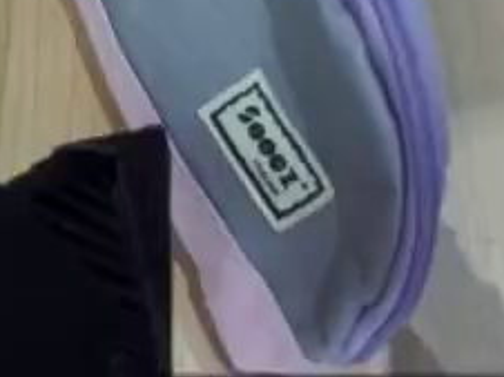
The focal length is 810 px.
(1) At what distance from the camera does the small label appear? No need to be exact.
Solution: Approx. 205 mm
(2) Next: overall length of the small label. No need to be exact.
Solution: Approx. 37 mm
